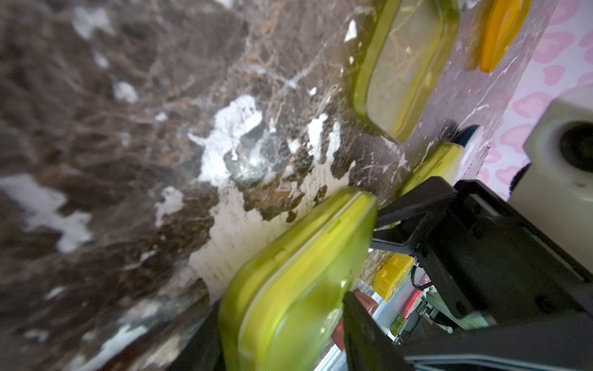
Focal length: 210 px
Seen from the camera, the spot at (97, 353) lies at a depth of 66 mm.
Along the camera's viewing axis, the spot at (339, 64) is 83 mm out.
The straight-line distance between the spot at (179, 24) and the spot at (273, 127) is 37 mm.
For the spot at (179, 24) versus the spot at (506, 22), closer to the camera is the spot at (179, 24).
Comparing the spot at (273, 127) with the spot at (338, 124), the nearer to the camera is the spot at (273, 127).
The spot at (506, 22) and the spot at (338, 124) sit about 201 mm from each other.
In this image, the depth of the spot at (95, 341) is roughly 64 mm.
